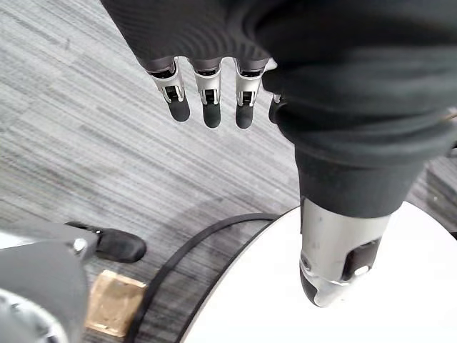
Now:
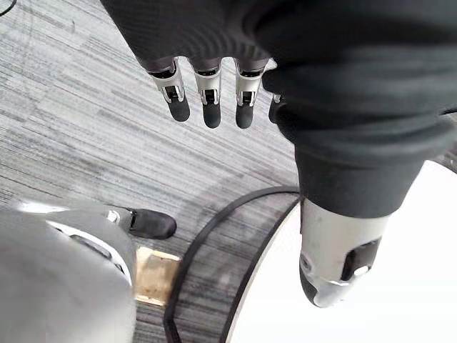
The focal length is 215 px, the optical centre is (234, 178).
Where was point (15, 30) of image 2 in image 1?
[8, 42]
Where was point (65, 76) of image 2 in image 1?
[52, 90]
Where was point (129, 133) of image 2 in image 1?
[109, 150]
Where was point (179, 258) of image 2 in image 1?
[145, 285]
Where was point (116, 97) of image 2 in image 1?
[100, 113]
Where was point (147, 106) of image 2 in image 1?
[131, 124]
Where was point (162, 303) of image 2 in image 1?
[120, 334]
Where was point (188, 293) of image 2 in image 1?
[151, 324]
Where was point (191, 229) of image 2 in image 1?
[162, 253]
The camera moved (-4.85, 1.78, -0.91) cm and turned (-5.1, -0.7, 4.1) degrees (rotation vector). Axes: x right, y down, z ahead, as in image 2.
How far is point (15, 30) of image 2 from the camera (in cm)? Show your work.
Same point in image 1: (8, 42)
Lens distortion: too large to triangulate
Depth by eye ≈ 52.3 cm
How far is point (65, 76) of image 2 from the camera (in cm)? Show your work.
Same point in image 1: (52, 90)
Lens distortion: small
Corrected for the turn = (52, 90) rotated by (5.1, 0.7, -4.1) degrees = (43, 82)
Disparity in x = 43 - 65 = -22 px
Pixels from centre = 43 - 234 = -191 px
Depth = (focal length × move right - pixels from centre × move ahead) / disparity = (215 × (-4.85) - (-191) × (-0.91)) / (-22) = (-1042.75 - 173.81) / (-22) = -1216.56 / (-22) = 55.3 cm
